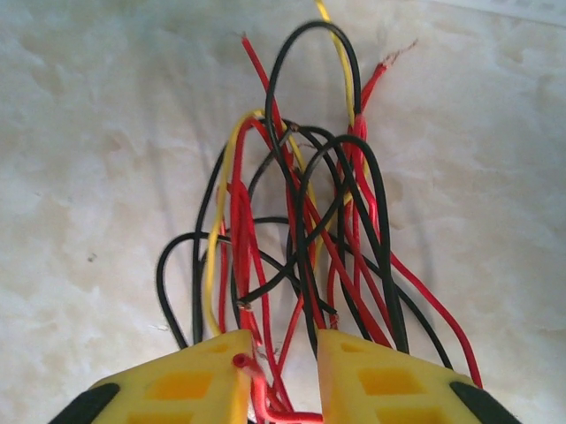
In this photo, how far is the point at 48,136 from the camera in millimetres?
210

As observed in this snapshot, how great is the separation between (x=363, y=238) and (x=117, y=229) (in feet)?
0.448

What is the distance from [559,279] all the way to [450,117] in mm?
96

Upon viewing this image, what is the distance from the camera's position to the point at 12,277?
200 millimetres

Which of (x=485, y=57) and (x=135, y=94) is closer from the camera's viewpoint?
(x=485, y=57)

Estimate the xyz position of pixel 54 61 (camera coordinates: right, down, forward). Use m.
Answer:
(-0.145, -0.098, 0.218)

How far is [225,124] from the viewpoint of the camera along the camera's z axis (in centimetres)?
19.7

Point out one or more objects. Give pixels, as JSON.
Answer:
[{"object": "cables", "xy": [302, 238]}]

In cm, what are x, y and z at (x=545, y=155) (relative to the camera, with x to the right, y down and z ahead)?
(13.3, -3.1, 17.4)

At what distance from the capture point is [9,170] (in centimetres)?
21.0

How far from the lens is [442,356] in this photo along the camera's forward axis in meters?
0.165

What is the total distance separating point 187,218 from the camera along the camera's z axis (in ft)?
0.630

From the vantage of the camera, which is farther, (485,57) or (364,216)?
(485,57)

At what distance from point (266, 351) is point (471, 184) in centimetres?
13.4

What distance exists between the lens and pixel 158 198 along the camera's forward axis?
0.196m

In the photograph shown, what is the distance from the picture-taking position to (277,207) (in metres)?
0.187

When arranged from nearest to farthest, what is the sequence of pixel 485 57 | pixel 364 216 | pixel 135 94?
pixel 364 216
pixel 485 57
pixel 135 94
